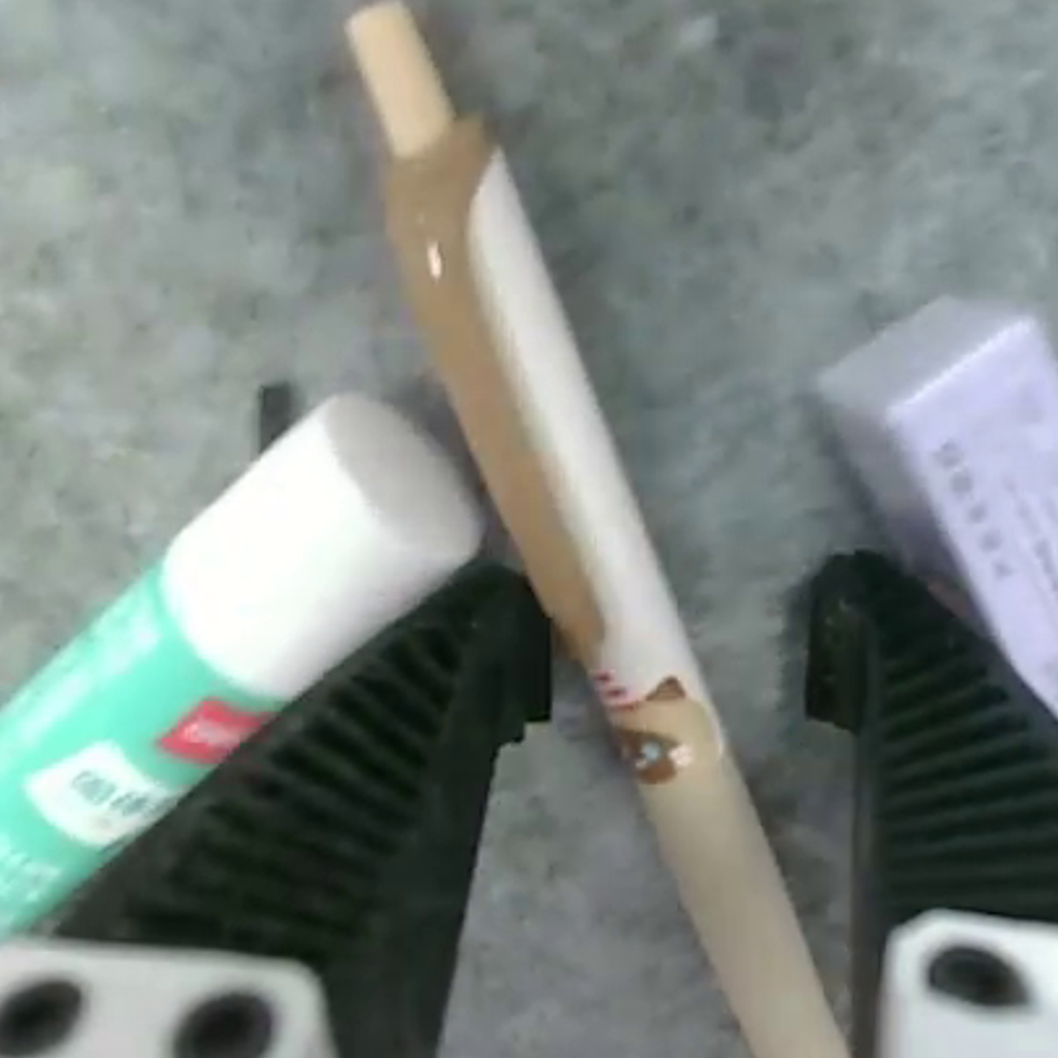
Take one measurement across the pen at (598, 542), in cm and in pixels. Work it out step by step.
Actual span ≈ 1.3 cm
Endpoints: (528, 570), (643, 526)
Apparent span = sqrt((643 - 528)^2 + (570 - 526)^2) = 123 px
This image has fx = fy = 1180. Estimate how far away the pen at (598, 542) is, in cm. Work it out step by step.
Depth = focal length * actual span / apparent span = 1180 * 1.3 / 123 = 12.5 cm
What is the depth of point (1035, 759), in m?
0.099
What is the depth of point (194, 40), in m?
0.127
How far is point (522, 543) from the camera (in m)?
0.128
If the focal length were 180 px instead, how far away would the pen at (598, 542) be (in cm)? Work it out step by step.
Depth = focal length * actual span / apparent span = 180 * 1.3 / 123 = 1.9 cm
